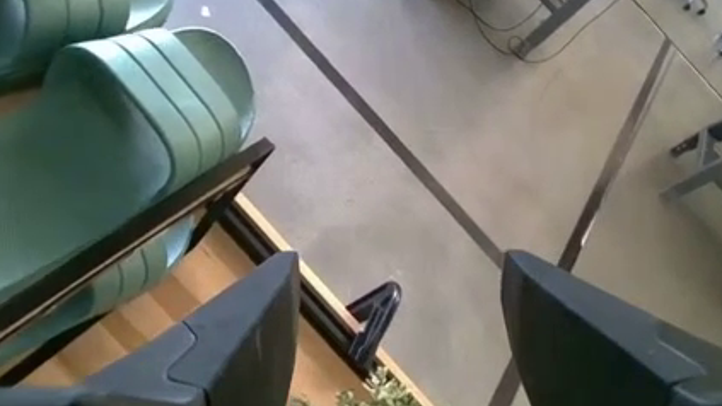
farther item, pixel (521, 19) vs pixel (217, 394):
Pixel (521, 19)
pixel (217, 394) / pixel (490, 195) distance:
7.4 feet
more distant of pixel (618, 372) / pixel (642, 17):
Pixel (642, 17)
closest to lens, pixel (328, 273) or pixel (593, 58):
Pixel (328, 273)
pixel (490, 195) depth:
7.4 feet
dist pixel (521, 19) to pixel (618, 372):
11.1 feet
